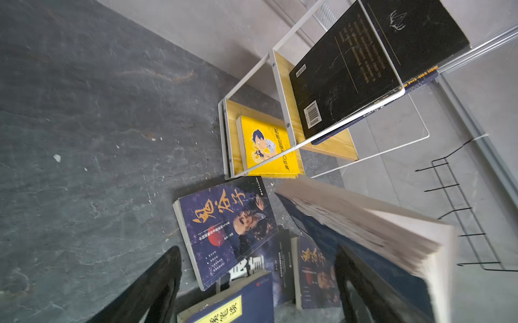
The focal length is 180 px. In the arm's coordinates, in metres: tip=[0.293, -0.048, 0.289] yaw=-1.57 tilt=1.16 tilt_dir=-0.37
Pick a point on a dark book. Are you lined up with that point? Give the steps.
Dark book: pixel (275, 260)
Spot straight below the gripper: (141, 269)
Gap right in the image ≈ 0.277 m
Gap up in the image ≈ 0.020 m
Image right, in the arm's axes = (cos(yaw), sin(yaw)) = (cos(-1.57), sin(-1.57)) = (0.001, -1.000)
Image up, in the arm's axes = (-sin(yaw), cos(yaw)) = (1.000, 0.001)
Move = gap right × image right + gap up × image up = 0.277 × (0.001, -1.000) + 0.020 × (1.000, 0.001) = (0.020, -0.277) m
New position = tip + move = (0.293, -0.048) + (0.020, -0.277) = (0.313, -0.325) m
Distance to move = √(0.020² + (-0.277)²) = 0.278 m
Lined up (within 0.02 m)? 0.278 ≥ 0.02, so no
